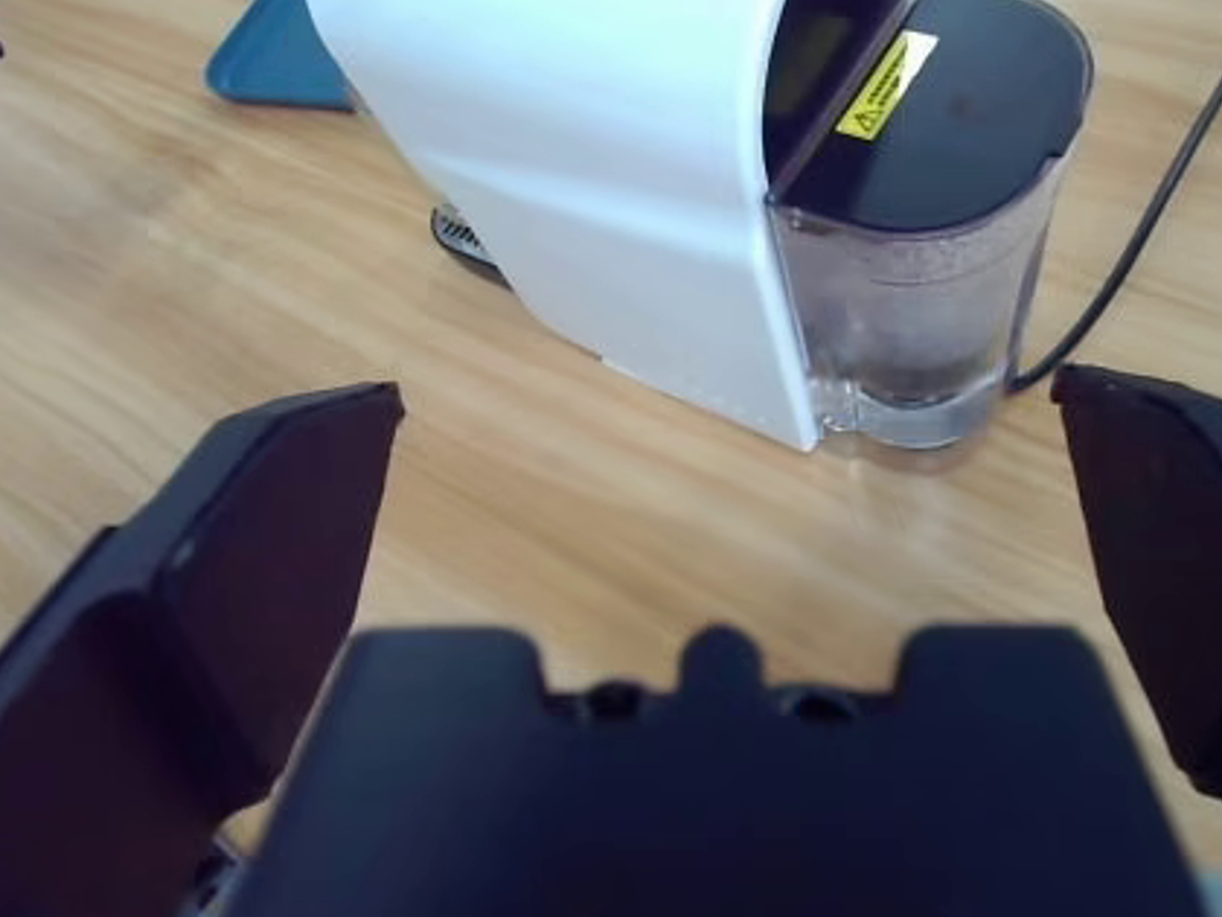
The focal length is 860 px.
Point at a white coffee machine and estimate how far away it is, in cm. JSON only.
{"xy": [755, 164], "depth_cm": 24.7}
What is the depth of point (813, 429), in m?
0.378
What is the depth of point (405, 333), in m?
0.483
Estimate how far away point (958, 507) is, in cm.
37.3
